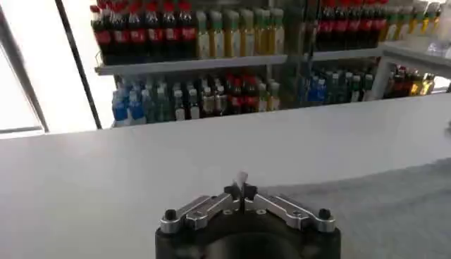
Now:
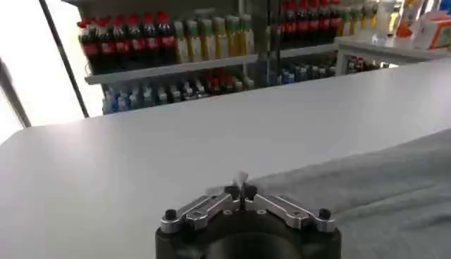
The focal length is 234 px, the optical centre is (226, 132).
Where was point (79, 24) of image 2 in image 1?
[92, 7]
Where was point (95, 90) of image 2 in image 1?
[106, 81]
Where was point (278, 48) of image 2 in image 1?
[311, 50]
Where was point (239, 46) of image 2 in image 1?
[267, 44]
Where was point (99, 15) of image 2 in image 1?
[115, 0]
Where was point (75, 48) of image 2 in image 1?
[89, 34]
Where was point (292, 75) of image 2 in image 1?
[323, 81]
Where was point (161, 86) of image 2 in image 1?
[177, 81]
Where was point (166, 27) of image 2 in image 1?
[187, 18]
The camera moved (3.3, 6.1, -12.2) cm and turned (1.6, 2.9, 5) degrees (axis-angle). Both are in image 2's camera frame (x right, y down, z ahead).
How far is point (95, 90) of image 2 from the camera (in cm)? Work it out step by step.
Same point in image 1: (106, 81)
Lens distortion: small
Without the rotation = (106, 81) rotated by (-1.6, -2.9, -5) degrees = (87, 98)
Disparity in x = 87 − 95 = -8 px, too small to triangulate
Depth by eye ≈ 169.1 cm
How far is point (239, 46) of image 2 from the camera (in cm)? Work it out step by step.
Same point in image 1: (267, 44)
Lens distortion: small
Without the rotation = (267, 44) rotated by (-1.6, -2.9, -5) degrees = (247, 49)
Disparity in x = 247 − 239 = 8 px, too small to triangulate
Depth by eye ≈ 126.4 cm
